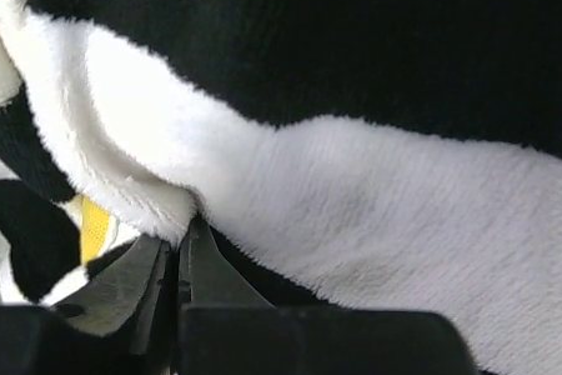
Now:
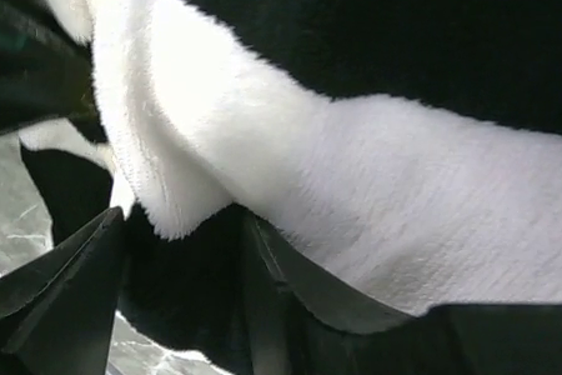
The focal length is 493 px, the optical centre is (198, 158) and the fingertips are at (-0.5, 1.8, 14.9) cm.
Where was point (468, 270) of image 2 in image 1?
[428, 268]
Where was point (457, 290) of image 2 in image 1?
[420, 283]
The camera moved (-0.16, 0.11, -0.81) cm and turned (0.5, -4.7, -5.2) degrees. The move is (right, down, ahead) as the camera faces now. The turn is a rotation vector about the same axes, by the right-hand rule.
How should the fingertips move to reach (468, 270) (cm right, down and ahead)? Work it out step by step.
In image 1: (428, 268)
Lens distortion: too large to triangulate
Estimated depth ≈ 13.6 cm
Right of the camera = (x − centre x) × depth ÷ focal length = (468 − 198) × 13.6 ÷ 493 = 7.4 cm
Down from the camera = (y − centre y) × depth ÷ focal length = (270 − 158) × 13.6 ÷ 493 = 3.1 cm
From the fingertips = (right, down, depth) − fingertips = (7.4, 3.1, 13.6) − (-0.5, 1.8, 14.9) = (7.9, 1.3, -1.3) cm
Between the fingers? no
